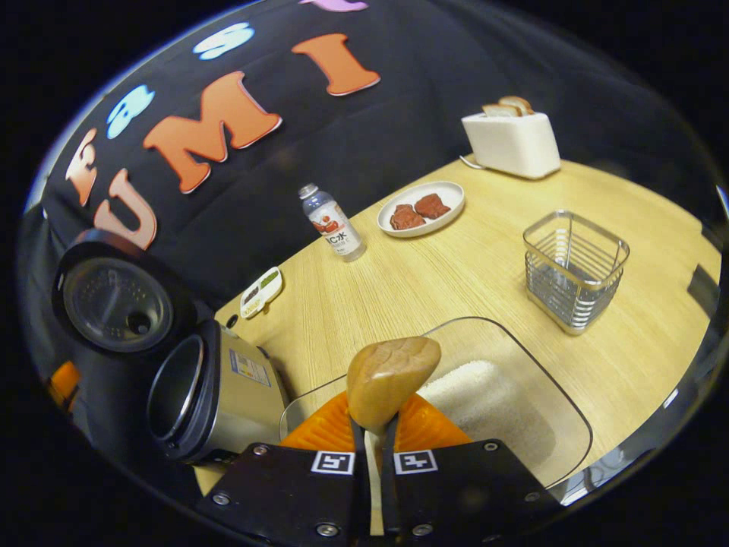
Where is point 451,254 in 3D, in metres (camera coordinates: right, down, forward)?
(0.137, -0.034, 0.368)

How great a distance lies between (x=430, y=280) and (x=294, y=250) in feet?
1.699

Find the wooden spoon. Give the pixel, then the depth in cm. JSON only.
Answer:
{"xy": [389, 380], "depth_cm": 8.2}

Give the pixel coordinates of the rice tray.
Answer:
(553,410)

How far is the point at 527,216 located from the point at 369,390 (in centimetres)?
40.0

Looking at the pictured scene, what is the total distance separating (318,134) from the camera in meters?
0.547

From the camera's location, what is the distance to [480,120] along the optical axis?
0.385 m

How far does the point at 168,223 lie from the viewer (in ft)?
1.824

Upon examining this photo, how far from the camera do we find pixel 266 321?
1.713 feet

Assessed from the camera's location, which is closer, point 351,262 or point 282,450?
point 282,450

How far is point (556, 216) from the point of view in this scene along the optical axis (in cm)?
17.9

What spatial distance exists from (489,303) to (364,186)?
54.1 centimetres

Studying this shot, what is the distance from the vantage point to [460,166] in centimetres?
59.8

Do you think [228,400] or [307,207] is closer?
[228,400]

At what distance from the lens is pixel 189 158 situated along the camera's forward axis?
1.546ft

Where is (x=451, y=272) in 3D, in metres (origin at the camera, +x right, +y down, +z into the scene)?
(0.127, -0.002, 0.341)

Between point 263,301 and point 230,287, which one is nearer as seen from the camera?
point 263,301

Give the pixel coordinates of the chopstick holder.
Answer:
(574, 270)

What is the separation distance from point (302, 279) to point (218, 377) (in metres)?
0.396

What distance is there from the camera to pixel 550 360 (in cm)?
17.6
